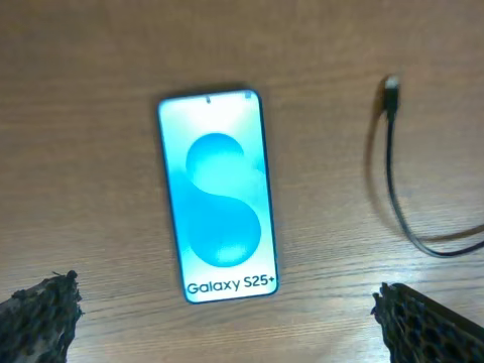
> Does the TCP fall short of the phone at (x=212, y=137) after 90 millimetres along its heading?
yes
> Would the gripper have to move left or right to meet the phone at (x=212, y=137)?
left
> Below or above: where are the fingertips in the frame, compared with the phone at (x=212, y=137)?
below
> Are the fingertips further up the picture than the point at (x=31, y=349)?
yes
